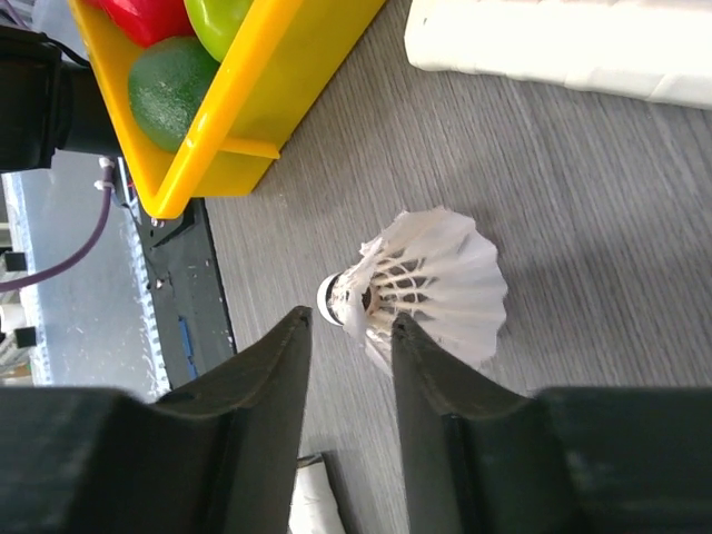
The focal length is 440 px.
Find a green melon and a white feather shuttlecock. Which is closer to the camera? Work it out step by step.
Green melon: pixel (171, 77), depth ≈ 21.8 cm
White feather shuttlecock: pixel (431, 269), depth ≈ 16.3 cm
Compare the depths: 16.3 < 21.8
Answer: white feather shuttlecock
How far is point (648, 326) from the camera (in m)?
0.140
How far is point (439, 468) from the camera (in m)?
0.068
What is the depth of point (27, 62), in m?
0.256
